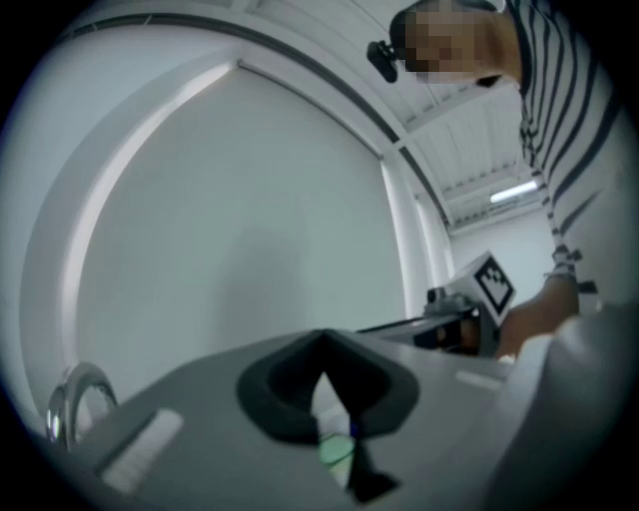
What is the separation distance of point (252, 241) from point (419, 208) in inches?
92.70

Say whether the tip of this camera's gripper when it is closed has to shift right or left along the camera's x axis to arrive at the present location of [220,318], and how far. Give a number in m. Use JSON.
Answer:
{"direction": "left", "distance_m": 0.249}

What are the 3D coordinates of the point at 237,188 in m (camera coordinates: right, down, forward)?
(-0.261, -0.208, 0.412)

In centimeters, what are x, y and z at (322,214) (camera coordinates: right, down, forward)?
(0.9, -17.3, 62.7)

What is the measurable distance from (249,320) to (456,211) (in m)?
4.082

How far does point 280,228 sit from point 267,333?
321mm

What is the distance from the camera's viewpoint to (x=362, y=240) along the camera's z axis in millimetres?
778

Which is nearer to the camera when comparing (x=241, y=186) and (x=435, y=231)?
(x=241, y=186)

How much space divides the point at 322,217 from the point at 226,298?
0.466 m

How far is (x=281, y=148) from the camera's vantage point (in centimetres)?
57.2

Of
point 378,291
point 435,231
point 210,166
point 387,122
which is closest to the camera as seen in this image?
point 210,166

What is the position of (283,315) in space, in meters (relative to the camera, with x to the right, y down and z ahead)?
(-0.108, 0.177, 0.408)

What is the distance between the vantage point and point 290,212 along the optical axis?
0.519m

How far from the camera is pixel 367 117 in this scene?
1053 millimetres

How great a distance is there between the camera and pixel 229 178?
0.401 metres

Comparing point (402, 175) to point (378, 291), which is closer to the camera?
point (378, 291)

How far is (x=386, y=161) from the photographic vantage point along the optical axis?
1.358 m

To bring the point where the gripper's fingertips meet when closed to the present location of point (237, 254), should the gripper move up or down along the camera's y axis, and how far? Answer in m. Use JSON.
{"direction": "up", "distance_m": 0.055}

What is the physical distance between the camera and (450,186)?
2.047m

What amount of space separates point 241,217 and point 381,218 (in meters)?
0.921

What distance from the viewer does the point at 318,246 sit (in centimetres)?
56.4

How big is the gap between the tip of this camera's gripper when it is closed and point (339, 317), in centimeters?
47.5

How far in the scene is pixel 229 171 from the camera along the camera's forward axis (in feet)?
1.325

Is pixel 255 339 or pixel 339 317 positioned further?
pixel 339 317

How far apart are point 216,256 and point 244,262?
2.92 inches

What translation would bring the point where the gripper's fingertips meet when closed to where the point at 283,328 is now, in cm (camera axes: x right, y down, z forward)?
(-11.5, 15.9, 28.7)

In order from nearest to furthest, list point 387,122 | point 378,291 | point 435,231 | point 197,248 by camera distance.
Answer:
point 197,248 < point 378,291 < point 387,122 < point 435,231
